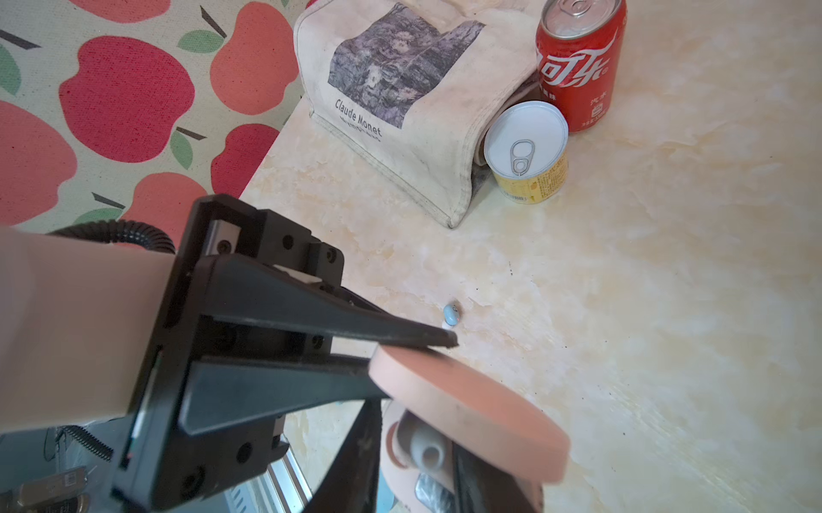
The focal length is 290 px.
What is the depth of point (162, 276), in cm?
10.1
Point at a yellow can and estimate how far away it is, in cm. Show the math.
Position in the image: (526, 140)
Edges: (484, 151), (564, 153)
Span in pixels = √((564 - 484)² + (153 - 151)²) = 80 px
Physical span ≈ 7.0 cm
Distance from the camera = focal length × physical span / span in pixels = 290 × 7.0 / 80 = 25.4 cm
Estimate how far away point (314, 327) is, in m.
0.088
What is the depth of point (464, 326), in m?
0.315
